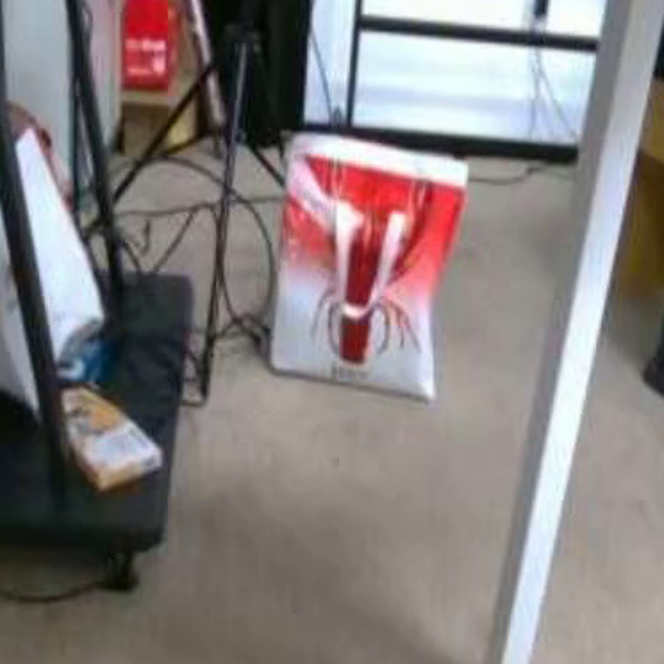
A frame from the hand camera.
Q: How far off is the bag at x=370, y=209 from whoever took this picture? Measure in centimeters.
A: 145.8 centimeters.
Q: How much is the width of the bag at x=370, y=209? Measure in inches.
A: Somewhere near 10.7 inches.
